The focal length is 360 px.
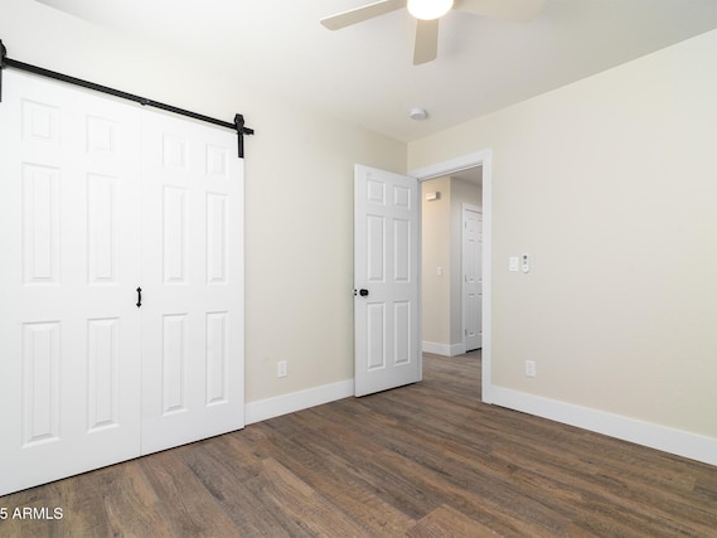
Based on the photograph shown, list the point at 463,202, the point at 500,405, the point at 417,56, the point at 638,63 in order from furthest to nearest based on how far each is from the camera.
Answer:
the point at 463,202, the point at 500,405, the point at 638,63, the point at 417,56

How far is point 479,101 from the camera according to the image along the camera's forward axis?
3062 mm

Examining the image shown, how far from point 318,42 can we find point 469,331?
14.6ft

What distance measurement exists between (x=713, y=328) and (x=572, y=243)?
99 centimetres

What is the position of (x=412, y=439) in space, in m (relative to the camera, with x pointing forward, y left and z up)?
(2.51, -0.38, -1.18)

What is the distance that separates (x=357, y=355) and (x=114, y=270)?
6.70 ft

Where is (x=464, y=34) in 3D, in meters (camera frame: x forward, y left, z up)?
(2.21, -0.66, 1.44)

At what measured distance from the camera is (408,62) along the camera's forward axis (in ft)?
8.26

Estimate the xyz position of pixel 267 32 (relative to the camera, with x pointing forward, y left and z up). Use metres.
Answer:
(2.25, 0.55, 1.45)

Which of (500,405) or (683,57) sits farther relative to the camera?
(500,405)

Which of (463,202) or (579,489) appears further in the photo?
(463,202)

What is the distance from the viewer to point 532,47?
231 cm

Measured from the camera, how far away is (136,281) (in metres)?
2.36

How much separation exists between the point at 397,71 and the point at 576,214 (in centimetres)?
175

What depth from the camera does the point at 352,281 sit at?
3567 mm

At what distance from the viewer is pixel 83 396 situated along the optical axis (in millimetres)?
2182

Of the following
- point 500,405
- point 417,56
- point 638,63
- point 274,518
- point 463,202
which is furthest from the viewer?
point 463,202

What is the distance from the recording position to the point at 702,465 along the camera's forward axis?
6.82 feet

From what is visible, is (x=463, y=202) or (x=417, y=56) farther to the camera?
(x=463, y=202)

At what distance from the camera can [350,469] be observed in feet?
6.97

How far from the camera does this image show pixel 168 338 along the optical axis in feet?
8.13

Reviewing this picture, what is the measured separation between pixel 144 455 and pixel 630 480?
2.88 m

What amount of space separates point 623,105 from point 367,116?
2.03m
